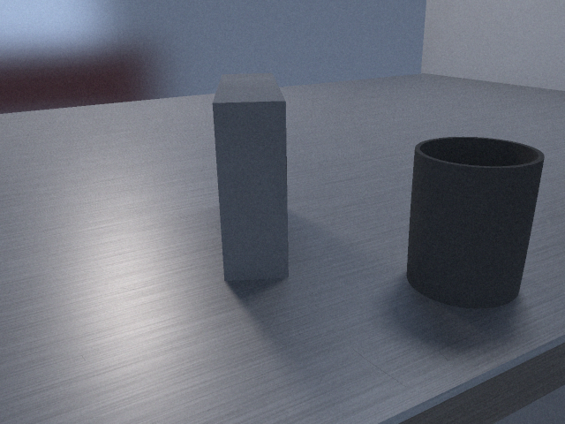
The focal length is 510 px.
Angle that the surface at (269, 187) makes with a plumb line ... 0°
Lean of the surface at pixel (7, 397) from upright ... 90°
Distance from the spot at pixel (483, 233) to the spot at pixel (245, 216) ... 4.5 in
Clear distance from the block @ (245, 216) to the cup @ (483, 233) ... 2.5 in
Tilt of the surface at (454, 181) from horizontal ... 90°
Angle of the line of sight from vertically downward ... 69°
